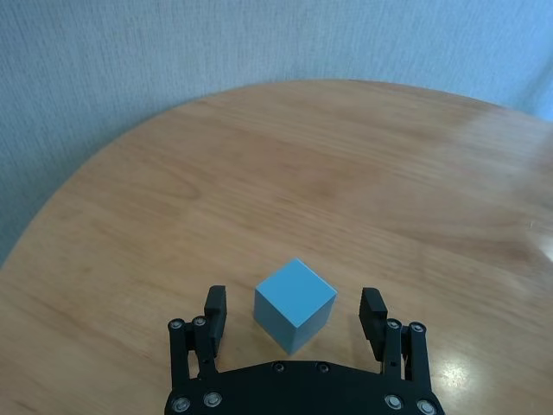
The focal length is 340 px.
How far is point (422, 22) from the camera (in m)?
0.580
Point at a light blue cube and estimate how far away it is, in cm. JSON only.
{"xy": [295, 298], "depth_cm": 16.8}
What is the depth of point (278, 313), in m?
0.163
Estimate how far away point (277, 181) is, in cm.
28.6
